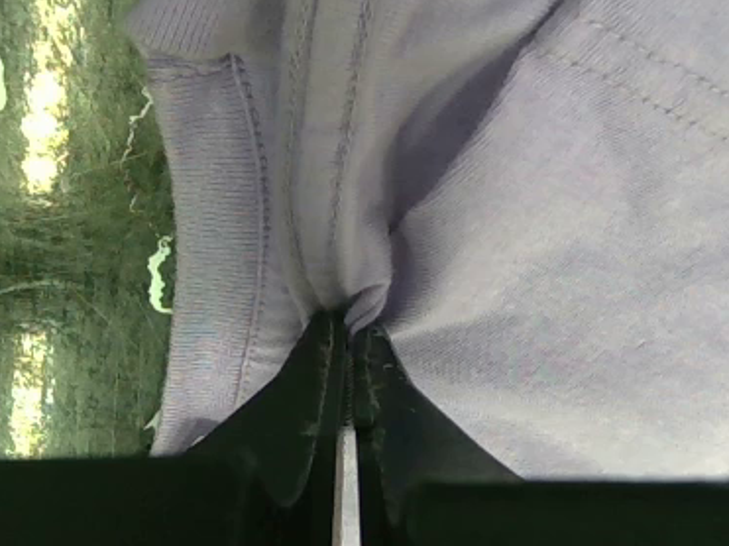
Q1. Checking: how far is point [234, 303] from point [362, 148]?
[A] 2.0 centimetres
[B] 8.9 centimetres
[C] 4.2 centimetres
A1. [C] 4.2 centimetres

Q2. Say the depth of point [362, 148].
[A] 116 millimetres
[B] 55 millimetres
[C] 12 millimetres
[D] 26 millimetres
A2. [A] 116 millimetres

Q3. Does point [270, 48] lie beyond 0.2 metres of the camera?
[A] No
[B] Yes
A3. [A] No

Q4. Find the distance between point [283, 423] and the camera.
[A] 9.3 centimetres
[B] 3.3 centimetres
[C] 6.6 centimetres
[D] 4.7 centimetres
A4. [A] 9.3 centimetres

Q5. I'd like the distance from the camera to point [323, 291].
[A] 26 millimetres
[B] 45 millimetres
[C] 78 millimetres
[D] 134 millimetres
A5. [D] 134 millimetres

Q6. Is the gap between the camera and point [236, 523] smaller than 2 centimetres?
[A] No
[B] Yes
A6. [A] No

